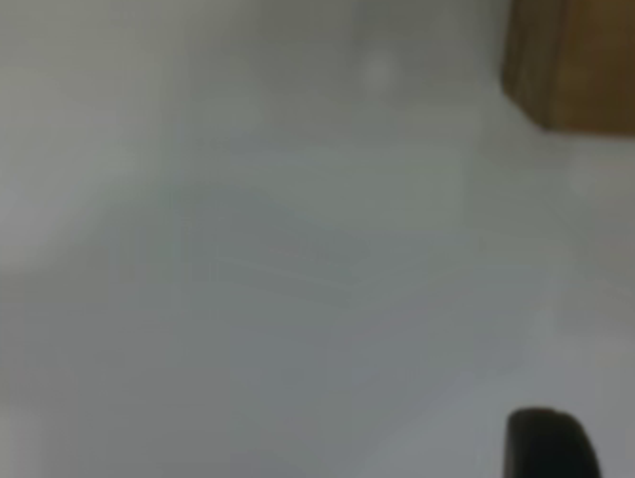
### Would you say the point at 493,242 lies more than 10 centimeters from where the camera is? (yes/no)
Yes

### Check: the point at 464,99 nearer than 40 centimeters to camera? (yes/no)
Yes

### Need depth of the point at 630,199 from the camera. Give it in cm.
19.8 centimeters

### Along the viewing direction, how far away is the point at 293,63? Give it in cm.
19.0 centimeters

